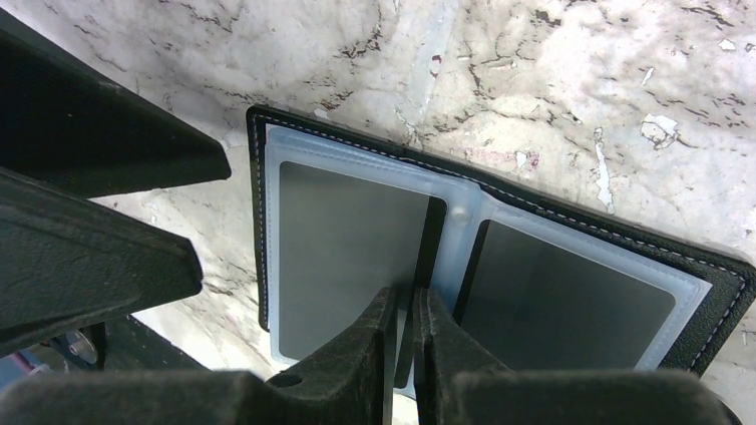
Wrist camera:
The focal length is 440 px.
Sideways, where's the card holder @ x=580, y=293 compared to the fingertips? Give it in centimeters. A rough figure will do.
For the card holder @ x=580, y=293: 5 centimeters to the right.

